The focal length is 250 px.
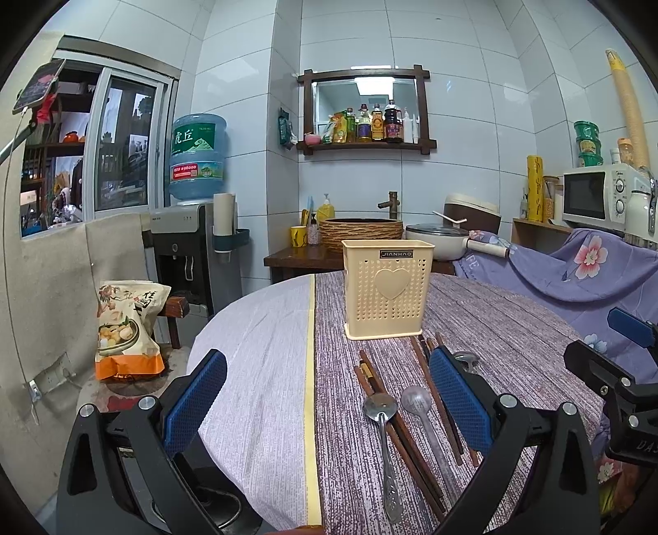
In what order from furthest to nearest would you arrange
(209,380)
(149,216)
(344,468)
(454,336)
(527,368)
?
(149,216) > (454,336) > (527,368) > (344,468) > (209,380)

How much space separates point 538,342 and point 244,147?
4.136 ft

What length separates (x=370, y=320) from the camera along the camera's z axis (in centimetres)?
39.9

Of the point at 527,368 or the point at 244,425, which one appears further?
the point at 527,368

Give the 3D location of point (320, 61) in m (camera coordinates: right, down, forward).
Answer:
(-0.052, -1.343, 1.153)

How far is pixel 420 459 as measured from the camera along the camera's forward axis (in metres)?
0.18

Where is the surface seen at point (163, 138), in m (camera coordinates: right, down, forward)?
(-0.825, -0.692, 0.921)

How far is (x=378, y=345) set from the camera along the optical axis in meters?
0.39

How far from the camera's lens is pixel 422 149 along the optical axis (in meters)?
1.17

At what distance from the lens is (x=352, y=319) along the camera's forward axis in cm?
39.8

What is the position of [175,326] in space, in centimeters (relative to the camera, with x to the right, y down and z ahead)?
(-38.8, 12.6, 54.5)

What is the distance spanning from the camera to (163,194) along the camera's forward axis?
1.01 metres

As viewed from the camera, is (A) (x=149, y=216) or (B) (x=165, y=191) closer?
(A) (x=149, y=216)

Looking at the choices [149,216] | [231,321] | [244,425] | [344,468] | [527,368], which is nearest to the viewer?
[344,468]

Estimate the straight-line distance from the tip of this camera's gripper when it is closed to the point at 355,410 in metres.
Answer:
0.17

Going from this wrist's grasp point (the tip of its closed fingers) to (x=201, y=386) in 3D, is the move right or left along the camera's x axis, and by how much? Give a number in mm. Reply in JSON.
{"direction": "left", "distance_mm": 49}

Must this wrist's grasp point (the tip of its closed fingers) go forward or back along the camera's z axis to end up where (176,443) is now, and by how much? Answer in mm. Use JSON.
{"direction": "back", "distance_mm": 73}

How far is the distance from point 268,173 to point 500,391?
113.2 cm

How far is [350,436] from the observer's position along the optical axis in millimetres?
216

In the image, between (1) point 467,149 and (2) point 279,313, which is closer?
(2) point 279,313

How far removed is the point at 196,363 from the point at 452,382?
35.8 cm

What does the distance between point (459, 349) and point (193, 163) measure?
3.547ft

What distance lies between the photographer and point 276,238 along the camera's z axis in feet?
3.92

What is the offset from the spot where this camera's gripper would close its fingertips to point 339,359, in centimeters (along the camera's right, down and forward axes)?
(1.6, 8.5, 22.2)

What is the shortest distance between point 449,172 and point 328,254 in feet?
2.72

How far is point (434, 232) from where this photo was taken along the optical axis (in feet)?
2.94

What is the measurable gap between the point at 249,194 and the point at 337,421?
106.6 centimetres
